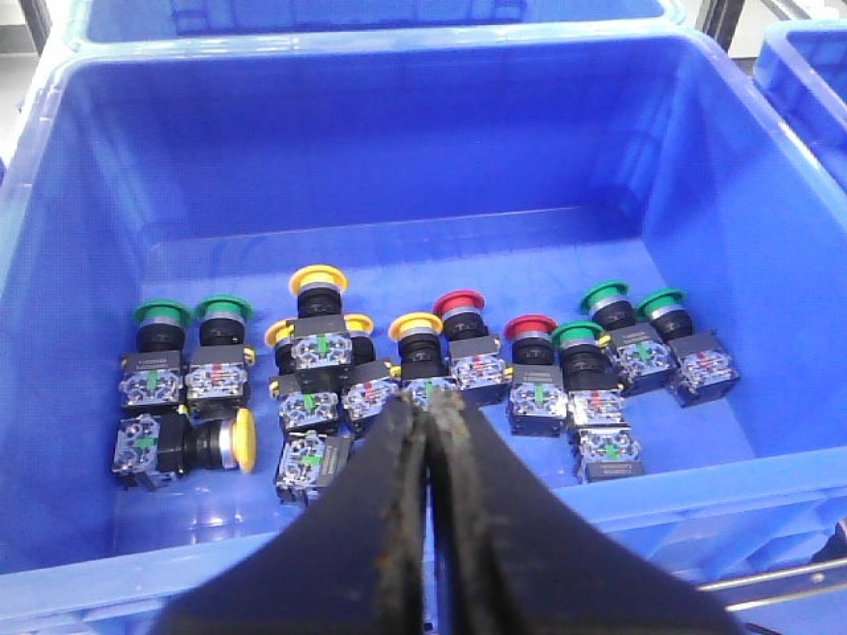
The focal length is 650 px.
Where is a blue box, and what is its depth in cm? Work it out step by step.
Pixel: (103, 20)
Opposite edges: (72, 22), (682, 22)
Size in pixels = 682 - 72 = 610 px
Physical size ≈ 41.2 cm
Depth = focal length * physical size / size in pixels = 650 * 41.2 / 610 = 43.9 cm
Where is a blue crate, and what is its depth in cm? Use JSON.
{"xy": [531, 168], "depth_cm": 52.2}
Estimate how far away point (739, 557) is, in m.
0.335
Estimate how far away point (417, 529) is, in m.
0.094
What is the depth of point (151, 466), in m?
0.373
